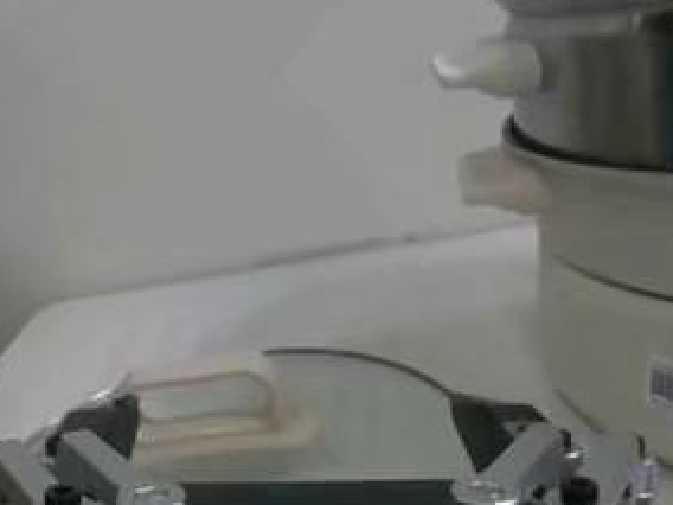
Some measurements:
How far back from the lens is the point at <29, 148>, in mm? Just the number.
695
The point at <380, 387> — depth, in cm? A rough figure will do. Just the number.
49
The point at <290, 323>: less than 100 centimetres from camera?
Yes.
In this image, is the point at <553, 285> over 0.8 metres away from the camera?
No.
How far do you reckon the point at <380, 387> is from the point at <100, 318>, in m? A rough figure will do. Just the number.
0.30
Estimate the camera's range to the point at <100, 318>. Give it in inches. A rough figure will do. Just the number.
27
